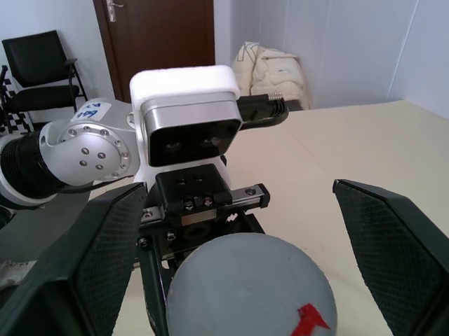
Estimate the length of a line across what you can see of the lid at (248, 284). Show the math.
Actual size ≈ 5.0 cm
Edge pixels: (171, 284), (329, 284)
Size in pixels = 329 − 171 = 158 px
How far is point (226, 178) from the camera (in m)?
0.16
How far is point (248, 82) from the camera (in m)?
1.18
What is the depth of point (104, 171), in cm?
21.6
